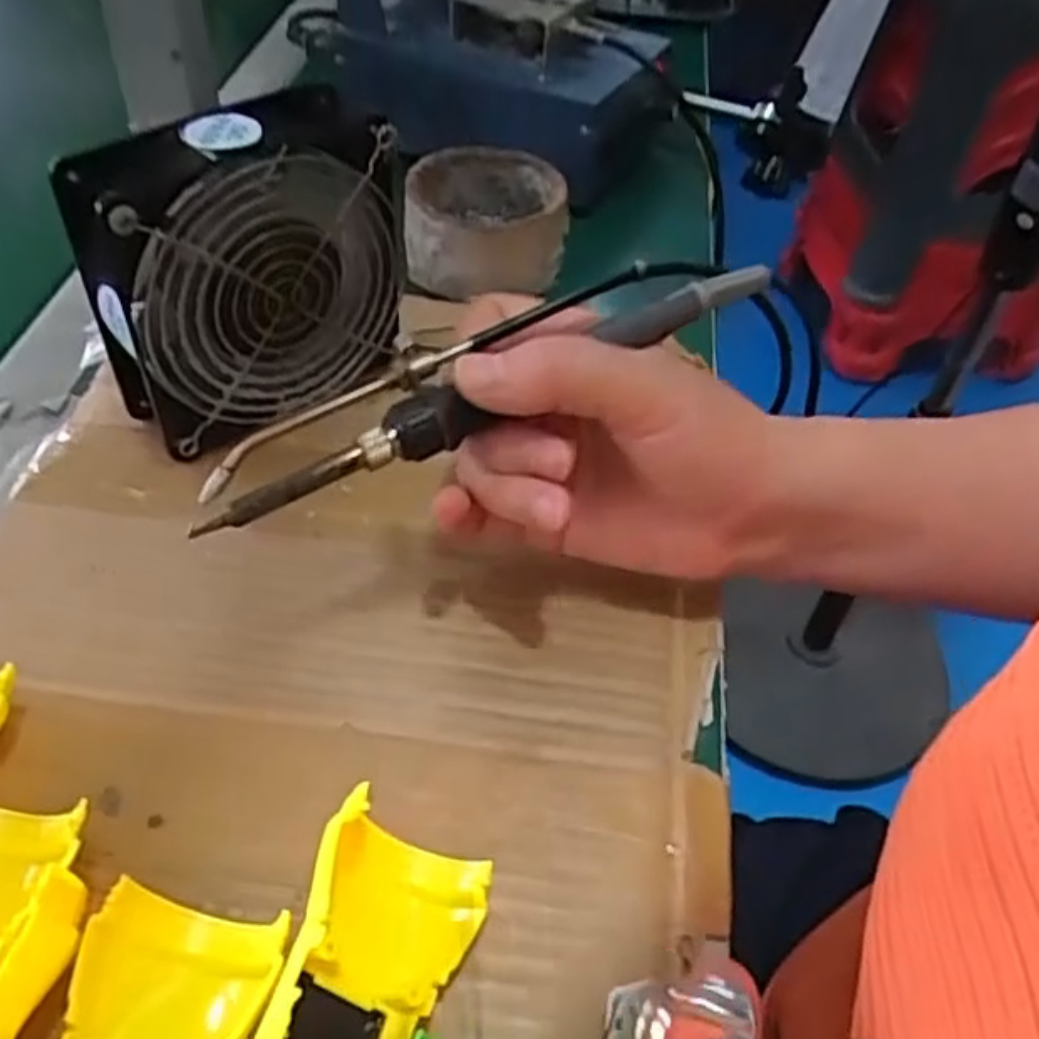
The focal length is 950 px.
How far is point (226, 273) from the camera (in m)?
0.369
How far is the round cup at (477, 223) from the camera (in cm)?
52.4
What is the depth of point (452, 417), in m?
0.305
